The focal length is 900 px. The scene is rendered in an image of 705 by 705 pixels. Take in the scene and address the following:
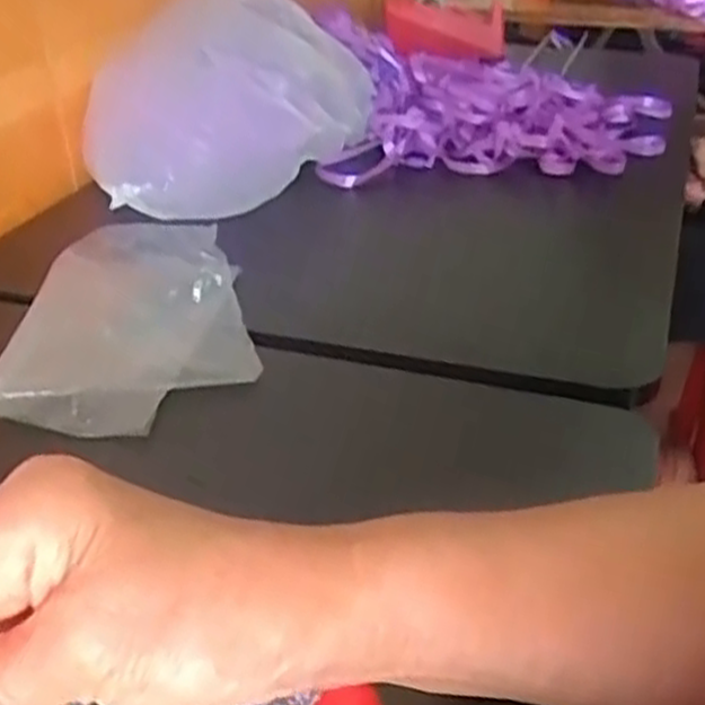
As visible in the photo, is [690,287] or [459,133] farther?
[690,287]

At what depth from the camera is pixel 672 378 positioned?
1341 mm

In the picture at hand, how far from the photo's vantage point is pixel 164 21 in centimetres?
70.4

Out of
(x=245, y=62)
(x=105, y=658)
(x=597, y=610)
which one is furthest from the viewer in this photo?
(x=245, y=62)

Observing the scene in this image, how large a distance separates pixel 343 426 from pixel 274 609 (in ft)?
1.16

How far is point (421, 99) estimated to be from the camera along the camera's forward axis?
87.2cm

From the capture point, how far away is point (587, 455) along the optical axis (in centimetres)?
54.7

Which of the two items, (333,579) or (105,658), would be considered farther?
(333,579)

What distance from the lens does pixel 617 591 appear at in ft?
0.96

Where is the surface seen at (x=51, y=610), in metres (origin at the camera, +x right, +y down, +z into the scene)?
(-0.073, 0.063, 0.220)

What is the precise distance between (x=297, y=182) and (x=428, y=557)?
0.53 m

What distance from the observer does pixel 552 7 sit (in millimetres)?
1562

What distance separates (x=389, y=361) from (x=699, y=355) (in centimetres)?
88.8

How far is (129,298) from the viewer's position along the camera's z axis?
1.973ft

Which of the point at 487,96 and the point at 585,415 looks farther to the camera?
the point at 487,96

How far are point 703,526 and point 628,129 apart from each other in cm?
65.7

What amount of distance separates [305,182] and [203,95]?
0.11 metres

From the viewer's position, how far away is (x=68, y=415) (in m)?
0.49

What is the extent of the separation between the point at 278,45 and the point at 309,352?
1.059 feet

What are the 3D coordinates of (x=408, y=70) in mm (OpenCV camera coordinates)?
(56, -277, 895)

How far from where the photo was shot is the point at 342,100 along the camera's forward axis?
0.79 metres

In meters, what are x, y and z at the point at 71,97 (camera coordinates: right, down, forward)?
(-0.237, -0.216, 0.780)

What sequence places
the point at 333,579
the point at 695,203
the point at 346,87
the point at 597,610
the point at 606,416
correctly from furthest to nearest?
the point at 695,203
the point at 346,87
the point at 606,416
the point at 597,610
the point at 333,579
